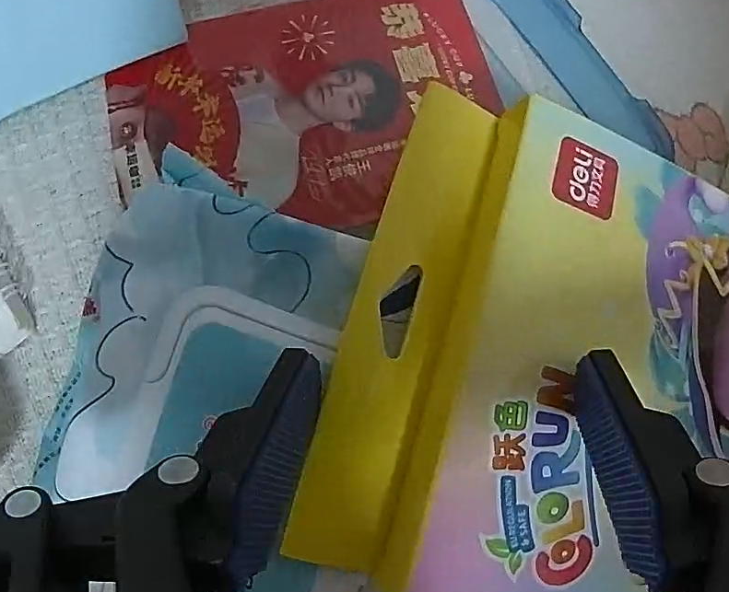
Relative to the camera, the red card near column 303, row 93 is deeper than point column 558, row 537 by 6.3 cm.
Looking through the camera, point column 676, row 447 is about 8.2 cm away.
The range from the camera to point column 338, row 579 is 12.8 cm.
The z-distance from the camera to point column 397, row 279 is 13.4 cm.
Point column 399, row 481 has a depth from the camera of 12.9 cm.
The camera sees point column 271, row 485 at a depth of 9.1 cm.
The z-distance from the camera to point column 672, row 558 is 6.4 cm.
